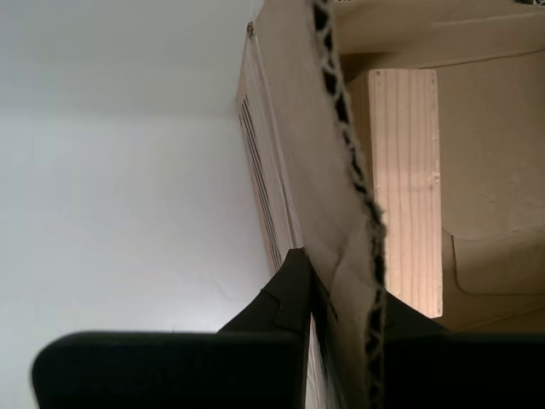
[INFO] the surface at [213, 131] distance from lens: 0.211 m
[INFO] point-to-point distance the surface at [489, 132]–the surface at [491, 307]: 0.126 m
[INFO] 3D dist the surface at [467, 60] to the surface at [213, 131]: 0.162 m
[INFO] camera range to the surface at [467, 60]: 0.200 m
